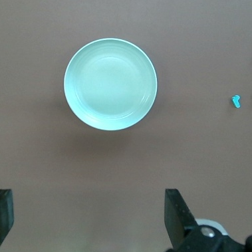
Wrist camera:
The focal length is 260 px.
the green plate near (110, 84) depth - 0.566 meters
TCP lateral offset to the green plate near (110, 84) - 0.020 meters to the right
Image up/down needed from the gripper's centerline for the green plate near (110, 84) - up
